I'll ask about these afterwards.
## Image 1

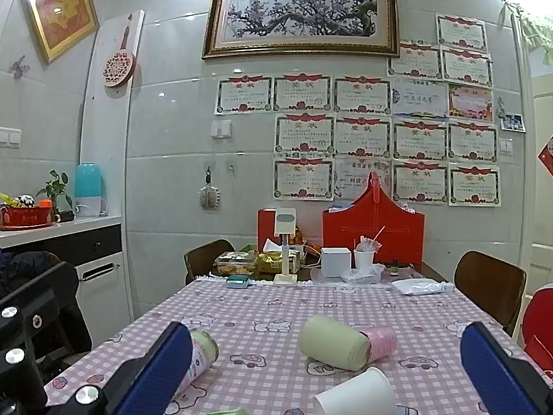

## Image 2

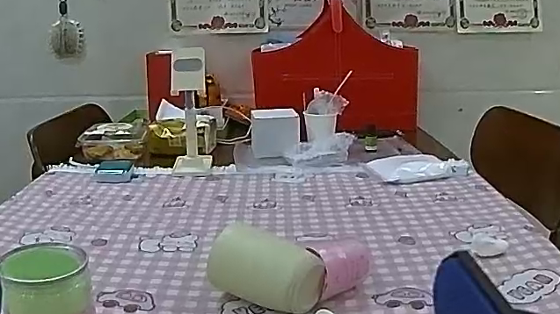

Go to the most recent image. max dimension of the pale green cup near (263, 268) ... 11.9 centimeters
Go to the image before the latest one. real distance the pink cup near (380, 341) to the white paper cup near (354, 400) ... 19.3 centimeters
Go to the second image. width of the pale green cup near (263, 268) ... 7.0 centimeters
